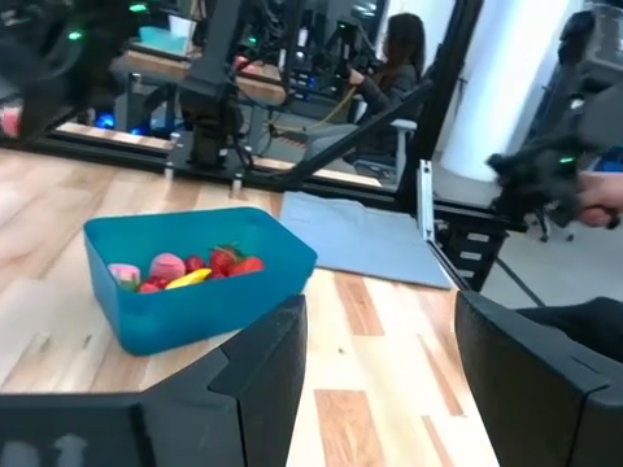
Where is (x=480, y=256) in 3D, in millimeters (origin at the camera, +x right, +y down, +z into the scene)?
(353, 47, 851)

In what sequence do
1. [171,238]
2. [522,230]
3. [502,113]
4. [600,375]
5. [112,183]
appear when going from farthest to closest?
[502,113] → [522,230] → [112,183] → [171,238] → [600,375]

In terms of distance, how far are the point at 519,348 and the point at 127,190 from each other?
62.5 centimetres

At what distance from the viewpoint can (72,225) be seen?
0.501 m

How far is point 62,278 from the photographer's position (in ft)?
1.350

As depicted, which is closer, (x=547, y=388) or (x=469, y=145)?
(x=547, y=388)

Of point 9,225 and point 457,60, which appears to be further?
point 457,60

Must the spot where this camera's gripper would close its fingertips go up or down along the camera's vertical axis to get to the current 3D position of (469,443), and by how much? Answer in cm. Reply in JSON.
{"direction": "down", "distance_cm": 14.9}

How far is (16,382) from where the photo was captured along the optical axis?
0.302 metres

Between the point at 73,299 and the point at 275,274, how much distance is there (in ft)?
0.597

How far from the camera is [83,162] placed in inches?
26.36

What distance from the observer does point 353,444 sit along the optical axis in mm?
308

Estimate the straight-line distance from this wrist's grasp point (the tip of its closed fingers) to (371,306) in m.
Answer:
0.380

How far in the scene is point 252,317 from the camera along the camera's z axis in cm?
39.5

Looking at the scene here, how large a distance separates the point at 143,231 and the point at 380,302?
0.268 meters

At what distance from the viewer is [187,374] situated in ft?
0.216

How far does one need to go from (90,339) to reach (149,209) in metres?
0.258

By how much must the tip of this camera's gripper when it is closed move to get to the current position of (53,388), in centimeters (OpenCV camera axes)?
(-19.7, 8.8, 19.4)

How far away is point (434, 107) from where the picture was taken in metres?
0.715

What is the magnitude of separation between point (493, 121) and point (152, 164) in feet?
12.918

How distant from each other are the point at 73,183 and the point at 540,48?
4221 mm

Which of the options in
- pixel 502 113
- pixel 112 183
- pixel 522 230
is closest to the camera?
pixel 112 183

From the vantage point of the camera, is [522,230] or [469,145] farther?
[469,145]

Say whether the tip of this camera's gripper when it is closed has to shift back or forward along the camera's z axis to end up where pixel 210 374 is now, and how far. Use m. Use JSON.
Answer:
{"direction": "back", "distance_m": 0.043}

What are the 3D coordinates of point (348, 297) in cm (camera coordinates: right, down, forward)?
(4.4, 7.5, 48.7)

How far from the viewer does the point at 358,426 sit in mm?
323

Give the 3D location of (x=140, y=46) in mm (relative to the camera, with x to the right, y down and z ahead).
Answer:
(-779, -861, 1982)
